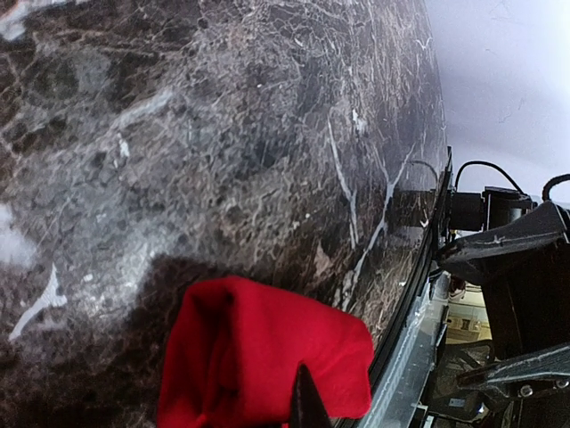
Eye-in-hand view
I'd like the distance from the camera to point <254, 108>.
92 mm
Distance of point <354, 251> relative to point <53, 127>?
148 mm
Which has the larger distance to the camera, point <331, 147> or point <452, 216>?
point <452, 216>
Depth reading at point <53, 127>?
46 mm
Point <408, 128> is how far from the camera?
253 mm
